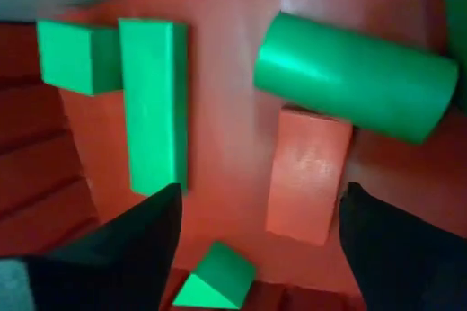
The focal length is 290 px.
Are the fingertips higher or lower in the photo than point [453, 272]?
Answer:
higher
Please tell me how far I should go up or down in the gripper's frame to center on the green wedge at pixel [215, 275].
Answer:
2.5 inches down
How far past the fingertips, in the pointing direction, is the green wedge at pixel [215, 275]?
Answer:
around 1.1 inches
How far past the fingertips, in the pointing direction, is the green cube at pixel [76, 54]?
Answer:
around 2.0 inches
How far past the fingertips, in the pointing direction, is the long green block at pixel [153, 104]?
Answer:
around 1.8 inches
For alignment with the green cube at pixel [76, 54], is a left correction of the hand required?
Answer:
yep
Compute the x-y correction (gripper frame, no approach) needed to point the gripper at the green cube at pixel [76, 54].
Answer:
3.4 inches to the left; 1.9 inches up
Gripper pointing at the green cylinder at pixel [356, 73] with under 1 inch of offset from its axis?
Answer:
nope
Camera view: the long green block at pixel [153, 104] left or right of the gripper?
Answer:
left
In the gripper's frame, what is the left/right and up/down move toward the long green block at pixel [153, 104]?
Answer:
2.0 inches to the left; 1.0 inches up
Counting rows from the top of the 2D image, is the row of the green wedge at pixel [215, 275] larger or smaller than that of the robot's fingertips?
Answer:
larger
